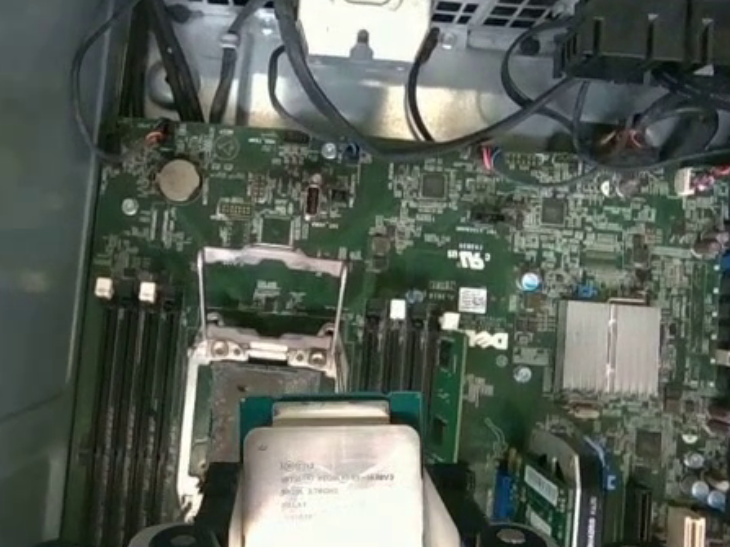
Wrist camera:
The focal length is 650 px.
I'm curious how wide the silver heatsink at (606, 355) is. (in centimetres) A rough figure will do. Don't use digits. Answer: Five centimetres.
In the actual world, the silver heatsink at (606, 355) is how far from the green motherboard at (480, 281) (centimetres)? A rough figure will do. Don't use digits. Answer: Six centimetres.
Estimate the camera's range to the green motherboard at (480, 281). (in centimetres) A rough figure will do. Don't use digits. Answer: Thirty-one centimetres.
